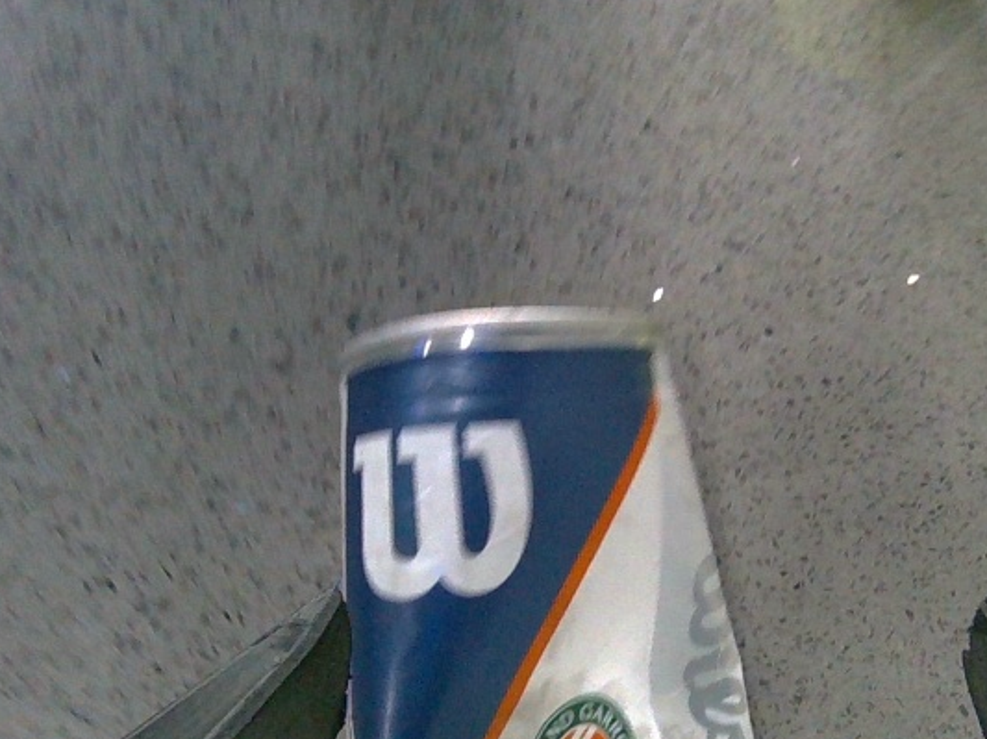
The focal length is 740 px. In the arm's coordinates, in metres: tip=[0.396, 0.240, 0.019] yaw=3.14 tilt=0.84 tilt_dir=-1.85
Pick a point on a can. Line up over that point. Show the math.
Can: pixel (532, 625)
Going straight down, the gripper lands at: (570, 624)
Offset right in the image ≈ -0.008 m
Offset up in the image ≈ -0.001 m
Image right, in the arm's axes = (cos(yaw), sin(yaw)) = (cos(3.14), sin(3.14)) = (-1.000, 0.002)
Image up, in the arm's axes = (-sin(yaw), cos(yaw)) = (-0.002, -1.000)
Move = offset right * image right + offset up * image up = -0.008 * (-1.000, 0.002) + (-0.001) * (-0.002, -1.000) = (0.008, 0.001) m
New position = tip + move = (0.396, 0.240) + (0.008, 0.001) = (0.404, 0.241) m
Distance to move = sqrt(0.008^2 + 0.001^2) = 0.008 m
Lined up before the move (within 0.02 m)? 0.008 < 0.02, so yes
